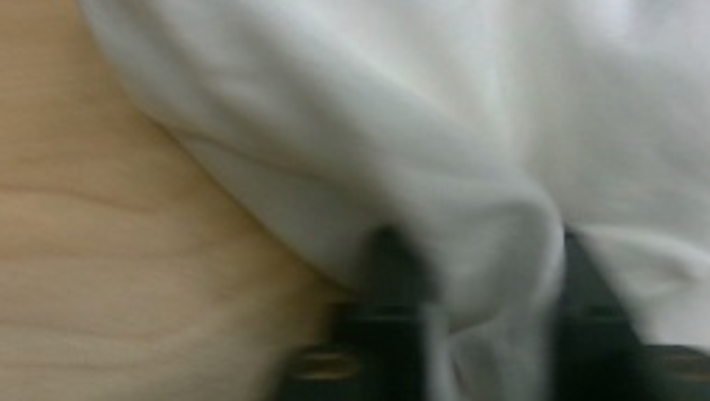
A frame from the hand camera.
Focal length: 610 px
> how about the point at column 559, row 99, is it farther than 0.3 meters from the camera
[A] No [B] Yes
[A]
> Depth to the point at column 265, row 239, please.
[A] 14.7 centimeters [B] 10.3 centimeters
[B]
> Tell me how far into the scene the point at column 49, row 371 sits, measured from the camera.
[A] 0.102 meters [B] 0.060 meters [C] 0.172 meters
[A]
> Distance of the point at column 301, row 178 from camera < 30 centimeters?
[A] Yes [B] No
[A]
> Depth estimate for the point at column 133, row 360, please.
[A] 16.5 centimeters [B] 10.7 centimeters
[B]
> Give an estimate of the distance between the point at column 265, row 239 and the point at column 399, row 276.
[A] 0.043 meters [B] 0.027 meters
[B]
